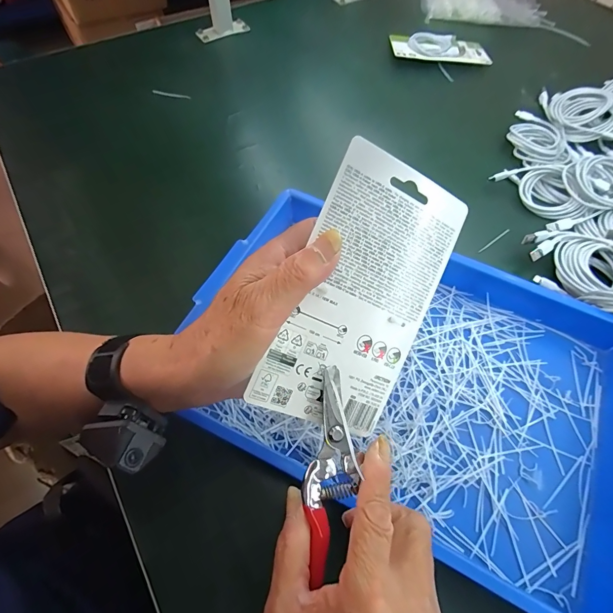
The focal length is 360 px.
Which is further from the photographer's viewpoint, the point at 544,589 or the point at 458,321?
the point at 458,321

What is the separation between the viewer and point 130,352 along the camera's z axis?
0.241 meters

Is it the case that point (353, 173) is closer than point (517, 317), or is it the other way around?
point (353, 173)

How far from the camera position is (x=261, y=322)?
0.655 feet

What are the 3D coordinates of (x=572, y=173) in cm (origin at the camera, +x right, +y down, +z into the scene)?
(35.0, -17.4, 47.0)

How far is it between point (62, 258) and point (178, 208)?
0.499 feet

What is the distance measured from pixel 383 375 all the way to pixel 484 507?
176 millimetres

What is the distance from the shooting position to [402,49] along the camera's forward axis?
2.031 feet

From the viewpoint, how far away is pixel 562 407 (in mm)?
357

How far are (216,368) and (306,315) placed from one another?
0.205 feet

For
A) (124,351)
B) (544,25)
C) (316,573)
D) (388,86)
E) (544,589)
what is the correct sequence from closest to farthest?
(316,573)
(124,351)
(544,589)
(388,86)
(544,25)

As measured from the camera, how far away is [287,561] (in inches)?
8.26

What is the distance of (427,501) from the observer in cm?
31.3

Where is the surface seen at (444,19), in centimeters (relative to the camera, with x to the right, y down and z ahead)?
(25.9, -53.8, 67.0)

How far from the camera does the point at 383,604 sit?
17.3 cm

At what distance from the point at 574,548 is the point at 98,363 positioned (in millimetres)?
406

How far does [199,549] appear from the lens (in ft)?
0.993

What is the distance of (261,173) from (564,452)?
0.485 m

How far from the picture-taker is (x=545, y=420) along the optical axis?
1.154 ft

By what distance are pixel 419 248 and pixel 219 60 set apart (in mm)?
600

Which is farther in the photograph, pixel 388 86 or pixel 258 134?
pixel 388 86

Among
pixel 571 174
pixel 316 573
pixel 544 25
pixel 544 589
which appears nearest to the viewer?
pixel 316 573

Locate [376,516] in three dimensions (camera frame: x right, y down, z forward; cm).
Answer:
(4.0, 11.9, 20.3)
